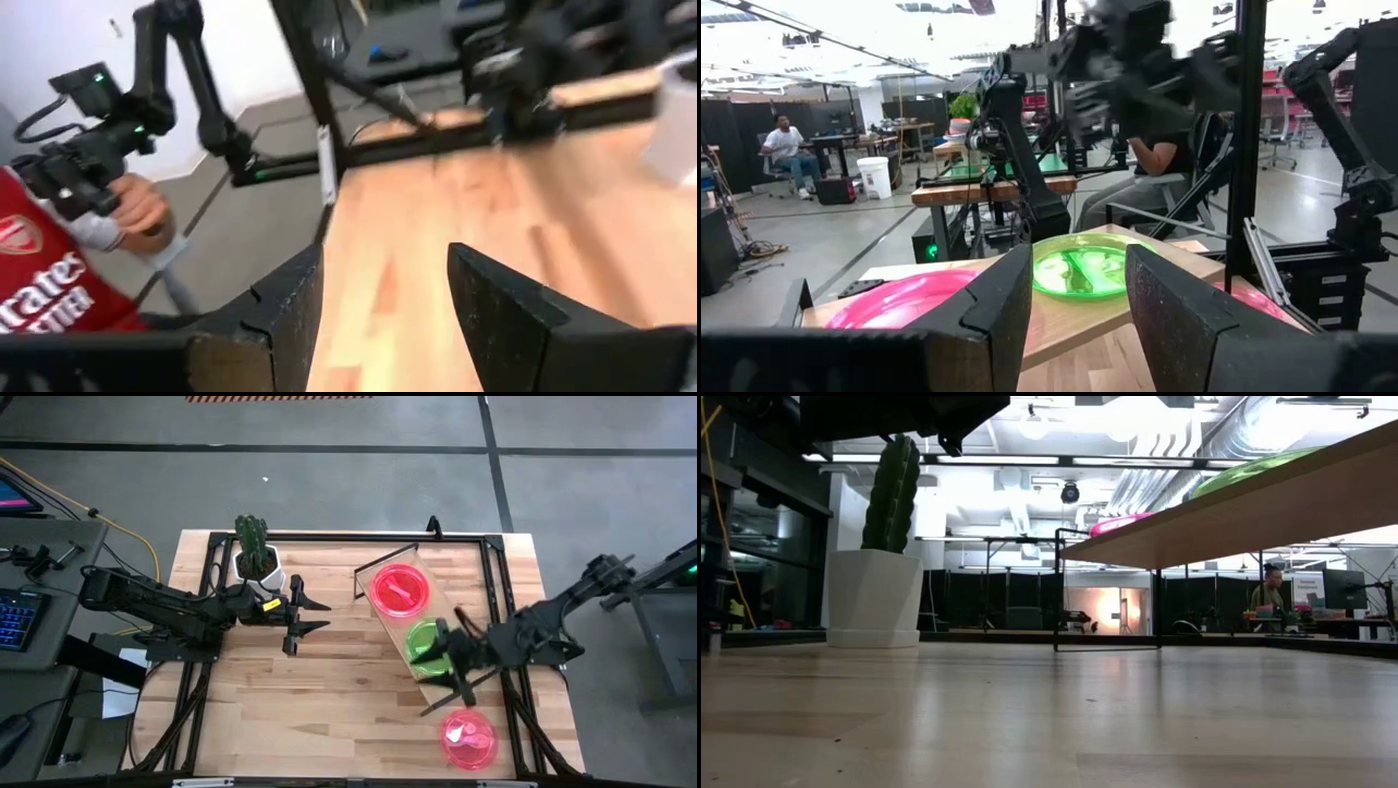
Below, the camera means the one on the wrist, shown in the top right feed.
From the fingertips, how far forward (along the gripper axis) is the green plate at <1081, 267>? The green plate at <1081, 267> is 24.6 centimeters ahead.
